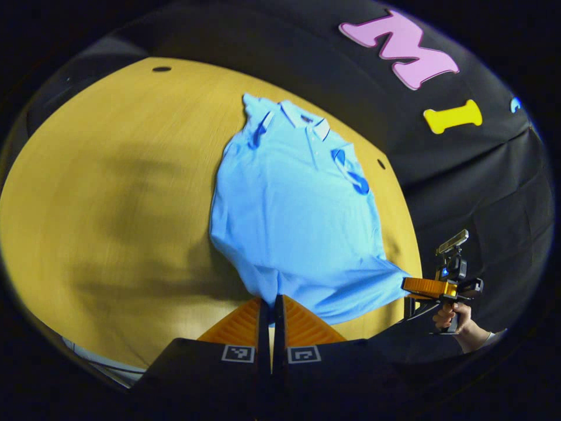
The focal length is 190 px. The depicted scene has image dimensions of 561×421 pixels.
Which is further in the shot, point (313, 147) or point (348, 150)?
point (348, 150)

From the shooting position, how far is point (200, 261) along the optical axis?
0.181 metres

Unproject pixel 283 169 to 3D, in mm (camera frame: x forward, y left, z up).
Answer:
(313, -6, 79)

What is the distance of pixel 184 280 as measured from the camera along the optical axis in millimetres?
162

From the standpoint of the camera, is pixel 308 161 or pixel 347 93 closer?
pixel 308 161

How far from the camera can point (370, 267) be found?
31.5 centimetres

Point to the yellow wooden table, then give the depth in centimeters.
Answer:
(123,193), 15.9 centimeters

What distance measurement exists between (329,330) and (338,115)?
2.347 feet

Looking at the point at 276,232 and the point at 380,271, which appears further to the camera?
the point at 380,271

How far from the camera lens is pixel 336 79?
40.3 centimetres

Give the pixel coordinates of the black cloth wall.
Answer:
[484,187]

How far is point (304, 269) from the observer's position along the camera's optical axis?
24.4 centimetres

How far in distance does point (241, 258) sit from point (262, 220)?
80 millimetres

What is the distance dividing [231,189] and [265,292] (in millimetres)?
156

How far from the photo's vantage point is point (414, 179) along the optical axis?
2.555 ft

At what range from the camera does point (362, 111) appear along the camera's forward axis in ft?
1.747

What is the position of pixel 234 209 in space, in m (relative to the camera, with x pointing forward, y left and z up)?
(0.228, 0.058, 0.002)

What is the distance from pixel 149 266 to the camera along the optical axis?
0.148 metres

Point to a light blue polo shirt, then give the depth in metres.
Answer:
(297, 217), 0.280 metres

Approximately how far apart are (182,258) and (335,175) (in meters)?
0.351
